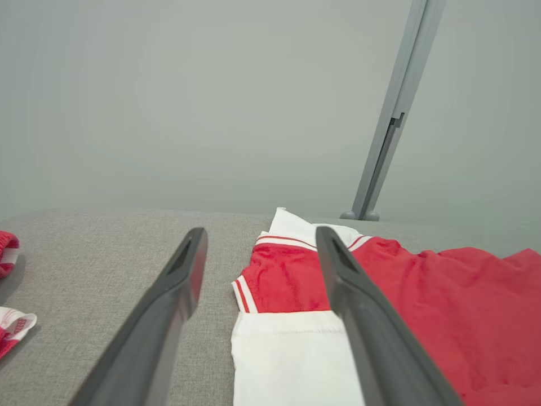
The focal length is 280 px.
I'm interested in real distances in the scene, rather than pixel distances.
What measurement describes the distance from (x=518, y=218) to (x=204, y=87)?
96.2cm

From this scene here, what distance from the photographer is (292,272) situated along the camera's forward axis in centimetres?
28.2

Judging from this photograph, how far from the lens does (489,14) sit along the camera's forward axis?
56.6cm

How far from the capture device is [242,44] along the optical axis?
561 millimetres

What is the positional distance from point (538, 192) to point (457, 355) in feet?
2.785

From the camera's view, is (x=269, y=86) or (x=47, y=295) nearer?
(x=47, y=295)

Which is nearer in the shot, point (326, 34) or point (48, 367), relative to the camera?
point (48, 367)

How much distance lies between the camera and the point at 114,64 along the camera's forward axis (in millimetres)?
556

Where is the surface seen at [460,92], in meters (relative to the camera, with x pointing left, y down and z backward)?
(-0.436, -0.254, -0.638)

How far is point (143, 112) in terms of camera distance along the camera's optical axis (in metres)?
0.603

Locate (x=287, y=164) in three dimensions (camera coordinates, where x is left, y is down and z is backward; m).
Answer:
(-0.041, -0.093, -0.683)

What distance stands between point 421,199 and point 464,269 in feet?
1.647

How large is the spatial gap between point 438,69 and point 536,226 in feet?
2.070

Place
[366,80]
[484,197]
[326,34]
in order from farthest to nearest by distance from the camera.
[484,197], [366,80], [326,34]

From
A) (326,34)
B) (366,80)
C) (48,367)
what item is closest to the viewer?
(48,367)

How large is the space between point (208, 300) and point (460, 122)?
726mm

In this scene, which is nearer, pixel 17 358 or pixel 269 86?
pixel 17 358

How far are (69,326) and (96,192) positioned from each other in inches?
21.83

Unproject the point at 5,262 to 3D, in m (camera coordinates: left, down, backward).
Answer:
(0.269, 0.060, -0.264)

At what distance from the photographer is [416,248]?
374mm

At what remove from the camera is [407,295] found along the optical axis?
27.1 cm

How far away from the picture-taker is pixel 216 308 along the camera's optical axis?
242 mm

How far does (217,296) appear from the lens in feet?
0.832
